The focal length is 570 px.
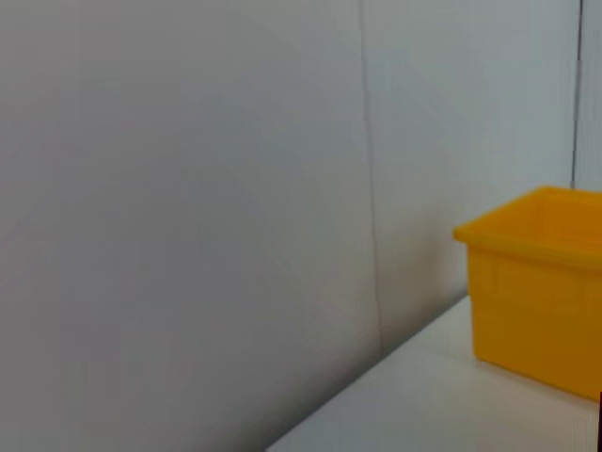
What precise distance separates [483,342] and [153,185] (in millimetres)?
292

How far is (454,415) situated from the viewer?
42.0 cm

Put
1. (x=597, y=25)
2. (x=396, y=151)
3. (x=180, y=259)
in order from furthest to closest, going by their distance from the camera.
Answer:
(x=597, y=25) > (x=396, y=151) > (x=180, y=259)

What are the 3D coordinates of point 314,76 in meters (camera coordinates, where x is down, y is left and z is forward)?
(-0.111, -0.015, 0.422)

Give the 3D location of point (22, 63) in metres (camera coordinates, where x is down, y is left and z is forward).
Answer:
(-0.082, 0.135, 0.287)

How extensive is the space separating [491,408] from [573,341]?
7.5cm

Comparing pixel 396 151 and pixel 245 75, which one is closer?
pixel 245 75

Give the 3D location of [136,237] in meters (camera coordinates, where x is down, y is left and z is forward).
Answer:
(0.006, 0.095, 0.344)

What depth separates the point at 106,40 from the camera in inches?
12.35

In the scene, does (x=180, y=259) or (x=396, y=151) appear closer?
(x=180, y=259)

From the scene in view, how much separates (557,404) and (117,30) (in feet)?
1.264

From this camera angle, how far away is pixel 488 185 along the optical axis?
61.8 cm

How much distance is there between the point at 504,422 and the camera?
407mm

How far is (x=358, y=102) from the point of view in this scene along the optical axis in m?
0.459

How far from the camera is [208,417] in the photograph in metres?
0.405

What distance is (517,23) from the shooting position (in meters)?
0.601

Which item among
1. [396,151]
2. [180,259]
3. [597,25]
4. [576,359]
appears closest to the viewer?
[180,259]

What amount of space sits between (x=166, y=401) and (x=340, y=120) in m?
0.243

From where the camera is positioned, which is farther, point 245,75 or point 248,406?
point 248,406

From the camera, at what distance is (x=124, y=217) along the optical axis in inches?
13.27

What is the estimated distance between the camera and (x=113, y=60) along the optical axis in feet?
1.044

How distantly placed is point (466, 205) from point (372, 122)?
0.177 metres

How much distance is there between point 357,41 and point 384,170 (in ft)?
0.362
